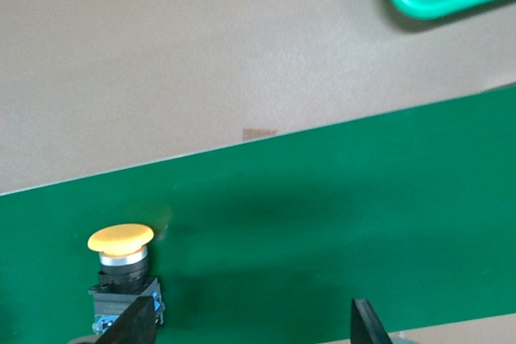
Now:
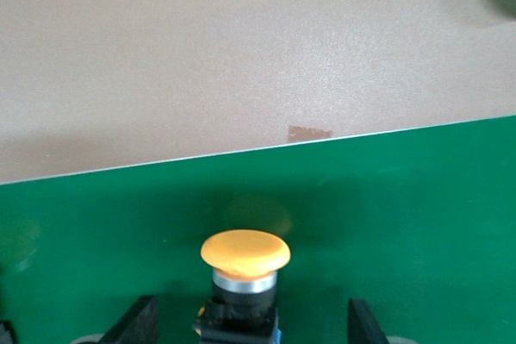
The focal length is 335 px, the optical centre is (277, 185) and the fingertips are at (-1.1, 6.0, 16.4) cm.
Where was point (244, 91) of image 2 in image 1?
[205, 104]
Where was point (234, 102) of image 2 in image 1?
[199, 113]
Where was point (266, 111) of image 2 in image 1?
[224, 118]
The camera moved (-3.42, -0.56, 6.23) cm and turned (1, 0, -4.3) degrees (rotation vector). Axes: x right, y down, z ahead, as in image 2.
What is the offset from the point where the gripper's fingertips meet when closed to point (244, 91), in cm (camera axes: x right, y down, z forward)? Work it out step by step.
Same point in image 1: (205, 104)
Lens distortion: small
Without the rotation = (205, 104) rotated by (-1, 0, 4.3) degrees = (211, 105)
Parallax in x = 211 - 244 = -33 px
Pixels from centre = 211 - 277 = -66 px
Depth = (focal length * move right - pixels from centre * move ahead) / parallax = (335 * (-3.42) - (-66) * 6.23) / (-33) = (-1145.7 - (-411.18)) / (-33) = -734.52 / (-33) = 22.3 cm
Right of the camera = (x - centre x) * depth / focal length = (244 - 277) * 22.3 / 335 = -2.2 cm
Down from the camera = (y - centre y) * depth / focal length = (91 - 185) * 22.3 / 335 = -6.3 cm
From the fingertips = (right, down, depth) - fingertips = (-2.2, -6.3, 22.3) - (-1.1, 6.0, 16.4) = (-1.1, -12.3, 5.9) cm
Between the fingers? no
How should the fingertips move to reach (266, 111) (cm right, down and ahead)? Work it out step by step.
Same point in image 1: (224, 118)
Lens distortion: small
Without the rotation = (224, 118) rotated by (-1, 0, 4.3) degrees = (229, 120)
Parallax in x = 229 - 266 = -37 px
Pixels from centre = 229 - 277 = -48 px
Depth = (focal length * move right - pixels from centre * move ahead) / parallax = (335 * (-3.42) - (-48) * 6.23) / (-37) = (-1145.7 - (-299.04)) / (-37) = -846.66 / (-37) = 22.9 cm
Right of the camera = (x - centre x) * depth / focal length = (266 - 277) * 22.9 / 335 = -0.8 cm
Down from the camera = (y - centre y) * depth / focal length = (111 - 185) * 22.9 / 335 = -5.1 cm
From the fingertips = (right, down, depth) - fingertips = (-0.8, -5.1, 22.9) - (-1.1, 6.0, 16.4) = (0.3, -11.1, 6.5) cm
Between the fingers? no
